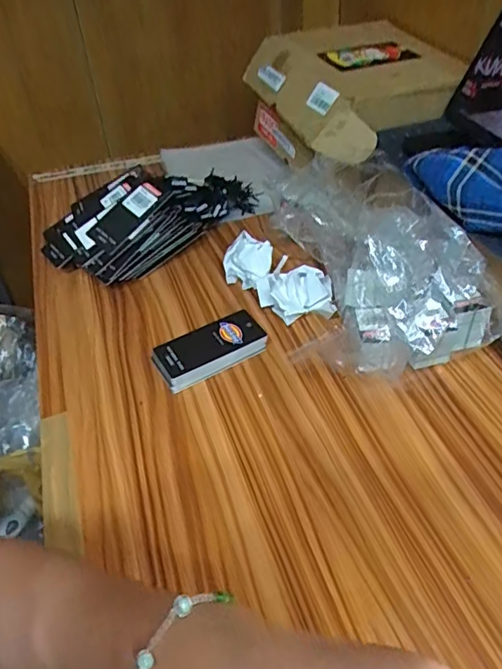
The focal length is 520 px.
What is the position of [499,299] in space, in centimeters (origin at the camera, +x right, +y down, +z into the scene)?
(23.4, -3.3, 49.3)

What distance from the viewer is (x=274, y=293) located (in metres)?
0.55

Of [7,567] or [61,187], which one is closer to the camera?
[7,567]

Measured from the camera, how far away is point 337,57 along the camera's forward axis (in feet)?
2.41

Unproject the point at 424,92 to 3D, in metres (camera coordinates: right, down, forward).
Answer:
(0.214, -0.299, 0.647)

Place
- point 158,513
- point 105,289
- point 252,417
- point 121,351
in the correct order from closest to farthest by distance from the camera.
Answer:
point 158,513, point 252,417, point 121,351, point 105,289

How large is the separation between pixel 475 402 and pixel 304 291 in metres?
0.21

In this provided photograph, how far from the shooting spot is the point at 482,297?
49.2 cm

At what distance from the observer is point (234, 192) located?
29.58 inches

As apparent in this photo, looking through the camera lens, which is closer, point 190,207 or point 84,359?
point 84,359

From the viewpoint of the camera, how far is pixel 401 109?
0.65 metres

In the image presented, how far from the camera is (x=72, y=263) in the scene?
0.64m

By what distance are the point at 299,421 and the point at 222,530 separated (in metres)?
0.12

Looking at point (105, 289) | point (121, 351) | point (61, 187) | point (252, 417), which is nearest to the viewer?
point (252, 417)

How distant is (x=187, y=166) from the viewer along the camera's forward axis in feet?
2.84

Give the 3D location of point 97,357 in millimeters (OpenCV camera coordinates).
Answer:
(-158, 24, 539)

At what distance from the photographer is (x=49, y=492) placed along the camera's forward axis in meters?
0.44

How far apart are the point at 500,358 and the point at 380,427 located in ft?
0.49

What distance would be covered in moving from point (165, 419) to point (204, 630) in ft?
0.96

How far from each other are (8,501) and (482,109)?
26.07 inches

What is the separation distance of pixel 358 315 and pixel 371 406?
9.0 cm

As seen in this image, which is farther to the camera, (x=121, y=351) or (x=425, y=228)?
(x=121, y=351)

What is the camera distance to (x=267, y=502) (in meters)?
0.42
